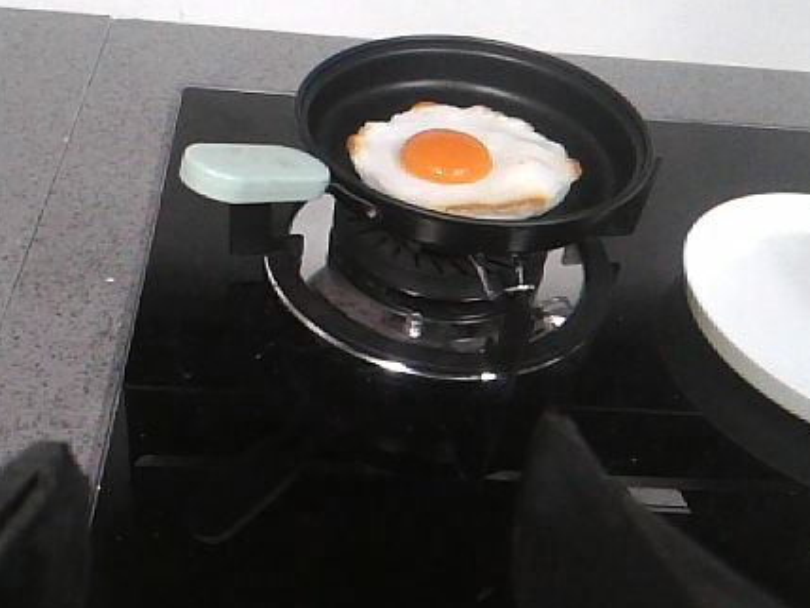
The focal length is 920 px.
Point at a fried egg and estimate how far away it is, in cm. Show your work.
Pixel: (472, 161)
Edges: (350, 138), (575, 179)
Size in the image = √((575 - 350)² + (179 - 138)²) = 229 px
Real size ≈ 10.5 cm
Distance from the camera = focal length · real size / size in the image = 920 · 10.5 / 229 = 42.2 cm
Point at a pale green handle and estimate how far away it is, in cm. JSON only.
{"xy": [235, 174], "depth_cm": 32.7}
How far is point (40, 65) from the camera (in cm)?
61.1
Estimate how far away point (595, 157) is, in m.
0.444
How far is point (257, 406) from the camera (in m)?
0.399
